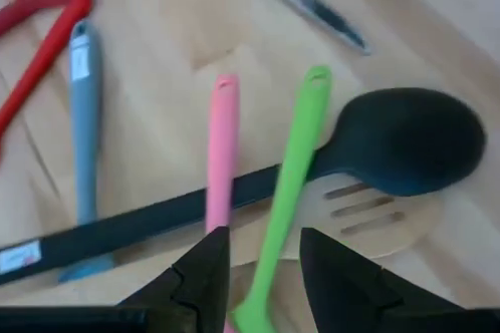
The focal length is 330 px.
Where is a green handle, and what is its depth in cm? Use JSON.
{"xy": [310, 108], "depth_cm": 18.1}
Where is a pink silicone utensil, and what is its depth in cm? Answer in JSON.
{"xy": [224, 114], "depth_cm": 19.1}
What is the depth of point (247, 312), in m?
0.18
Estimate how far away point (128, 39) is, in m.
0.26
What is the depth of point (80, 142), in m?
0.23
